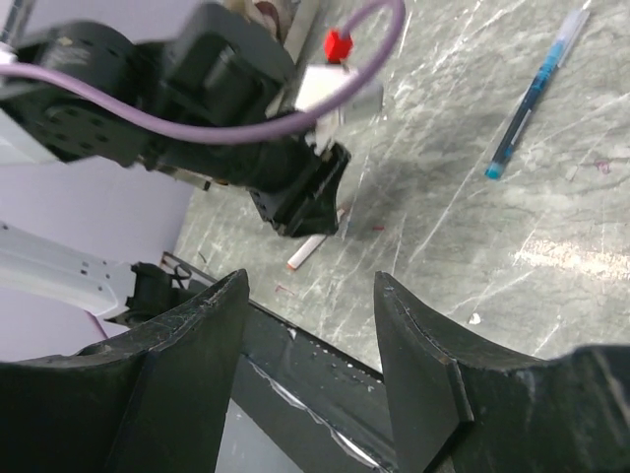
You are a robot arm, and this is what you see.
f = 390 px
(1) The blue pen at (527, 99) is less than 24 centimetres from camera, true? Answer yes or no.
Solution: no
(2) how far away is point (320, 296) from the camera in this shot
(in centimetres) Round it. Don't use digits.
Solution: forty-four centimetres
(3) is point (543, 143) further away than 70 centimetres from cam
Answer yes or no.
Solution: no
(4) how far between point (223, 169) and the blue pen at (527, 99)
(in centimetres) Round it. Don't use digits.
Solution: twenty-five centimetres
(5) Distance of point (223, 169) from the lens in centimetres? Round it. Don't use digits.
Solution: thirty centimetres
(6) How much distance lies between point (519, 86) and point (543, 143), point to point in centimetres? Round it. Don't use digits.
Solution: six centimetres
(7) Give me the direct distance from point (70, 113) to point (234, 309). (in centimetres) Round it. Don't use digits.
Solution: eighteen centimetres
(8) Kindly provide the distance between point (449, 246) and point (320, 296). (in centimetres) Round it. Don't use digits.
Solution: sixteen centimetres
